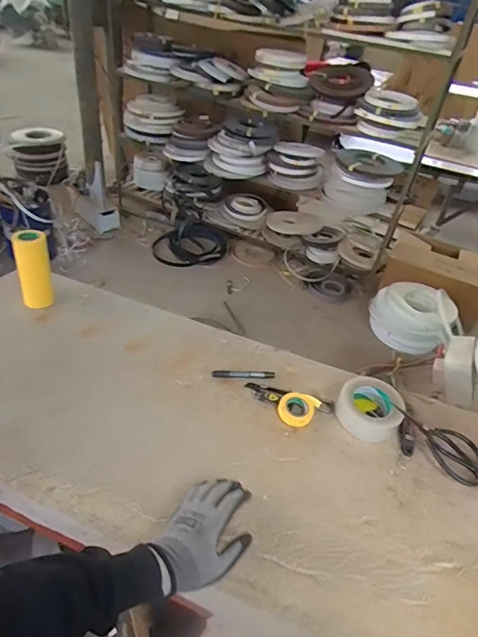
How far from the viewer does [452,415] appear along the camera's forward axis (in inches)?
34.44

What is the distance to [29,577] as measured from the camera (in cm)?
42.9

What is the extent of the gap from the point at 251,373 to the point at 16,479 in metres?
0.462

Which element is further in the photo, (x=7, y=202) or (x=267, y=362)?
(x=7, y=202)

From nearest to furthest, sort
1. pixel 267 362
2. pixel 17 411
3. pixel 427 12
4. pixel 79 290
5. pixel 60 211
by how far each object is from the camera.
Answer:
pixel 17 411 < pixel 267 362 < pixel 79 290 < pixel 427 12 < pixel 60 211

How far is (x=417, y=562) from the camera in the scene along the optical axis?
0.649m

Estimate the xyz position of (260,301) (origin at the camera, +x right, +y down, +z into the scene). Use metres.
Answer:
(0.134, -0.108, 2.745)

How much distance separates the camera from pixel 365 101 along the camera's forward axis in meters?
2.256

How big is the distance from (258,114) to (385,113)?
0.702m

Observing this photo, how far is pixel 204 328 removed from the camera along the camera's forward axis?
102.0 cm

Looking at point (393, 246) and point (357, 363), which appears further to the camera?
point (393, 246)

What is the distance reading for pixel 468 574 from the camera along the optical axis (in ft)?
2.111

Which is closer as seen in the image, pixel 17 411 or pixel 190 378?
pixel 17 411

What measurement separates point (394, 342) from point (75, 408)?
1984 millimetres

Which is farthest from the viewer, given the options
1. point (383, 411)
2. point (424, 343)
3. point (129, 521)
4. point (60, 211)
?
point (60, 211)

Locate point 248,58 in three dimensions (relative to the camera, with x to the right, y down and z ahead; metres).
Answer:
(0.054, -1.467, 2.473)

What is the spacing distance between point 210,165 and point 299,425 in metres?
2.335

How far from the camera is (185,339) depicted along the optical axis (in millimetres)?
1007

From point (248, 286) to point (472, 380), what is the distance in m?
1.852

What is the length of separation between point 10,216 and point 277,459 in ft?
7.732

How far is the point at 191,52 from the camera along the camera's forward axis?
8.052 ft

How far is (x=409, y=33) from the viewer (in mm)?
2066

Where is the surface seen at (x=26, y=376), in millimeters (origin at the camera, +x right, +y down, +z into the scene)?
(-410, 111, 846)
